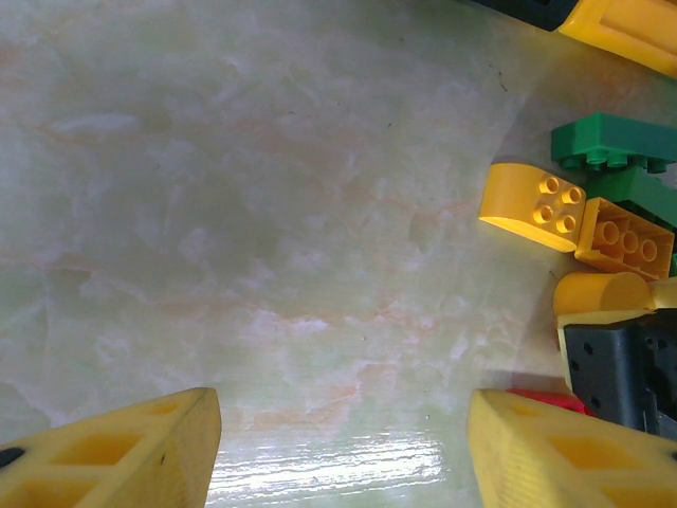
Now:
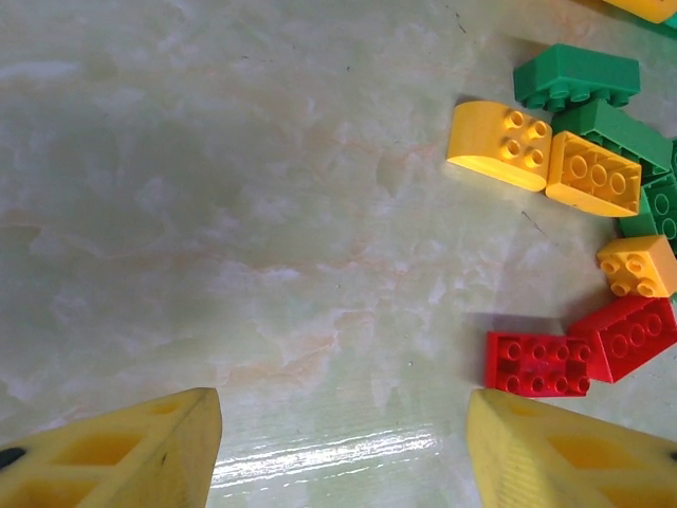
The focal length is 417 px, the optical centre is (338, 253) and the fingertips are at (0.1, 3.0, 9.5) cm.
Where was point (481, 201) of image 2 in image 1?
[509, 259]
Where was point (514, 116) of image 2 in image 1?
[549, 182]
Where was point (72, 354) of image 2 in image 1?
[111, 392]
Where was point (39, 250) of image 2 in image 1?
[89, 293]
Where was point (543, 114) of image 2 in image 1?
[578, 177]
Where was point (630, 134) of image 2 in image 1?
[665, 204]
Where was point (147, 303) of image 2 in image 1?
[183, 347]
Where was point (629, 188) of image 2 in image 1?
[660, 256]
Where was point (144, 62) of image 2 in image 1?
[197, 116]
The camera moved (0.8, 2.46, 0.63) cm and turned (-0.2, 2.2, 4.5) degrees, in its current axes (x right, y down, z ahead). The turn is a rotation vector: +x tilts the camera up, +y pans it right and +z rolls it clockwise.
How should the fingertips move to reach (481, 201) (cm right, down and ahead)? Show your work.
Same point in image 1: (509, 259)
Lens distortion: small
Corrected for the turn = (509, 259) rotated by (0.2, -2.2, -4.5) degrees = (490, 245)
Shift in y = 245 - 201 = 44 px
Pixels from centre = 245 - 253 = -8 px
Depth = (focal length * move down - pixels from centre * move ahead) / shift = (417 * 2.46 - (-8) * 0.63) / 44 = (1025.82 - (-5.04)) / 44 = 1030.86 / 44 = 23.4 cm
Right of the camera = (x - centre x) * depth / focal length = (481 - 338) * 23.4 / 417 = 8.0 cm
Down from the camera = (y - centre y) * depth / focal length = (201 - 253) * 23.4 / 417 = -2.9 cm
Offset = (right, down, depth) - fingertips = (8.0, -2.9, 23.4) - (0.1, 3.0, 9.5) = (7.9, -5.9, 13.9) cm
Would the fingertips close on that exact spot? no
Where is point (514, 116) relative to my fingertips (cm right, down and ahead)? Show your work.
Same point in image 1: (549, 182)
Lens distortion: small
Corrected for the turn = (549, 182) rotated by (0.2, -2.2, -4.5) degrees = (523, 166)
Shift in y = 166 - 116 = 50 px
Pixels from centre = 166 - 253 = -87 px
Depth = (focal length * move down - pixels from centre * move ahead) / shift = (417 * 2.46 - (-87) * 0.63) / 50 = (1025.82 - (-54.81)) / 50 = 1080.63 / 50 = 21.6 cm
Right of the camera = (x - centre x) * depth / focal length = (514 - 338) * 21.6 / 417 = 9.1 cm
Down from the camera = (y - centre y) * depth / focal length = (116 - 253) * 21.6 / 417 = -7.1 cm
Offset = (right, down, depth) - fingertips = (9.1, -7.1, 21.6) - (0.1, 3.0, 9.5) = (9.0, -10.1, 12.1) cm
Would the fingertips close on that exact spot? no
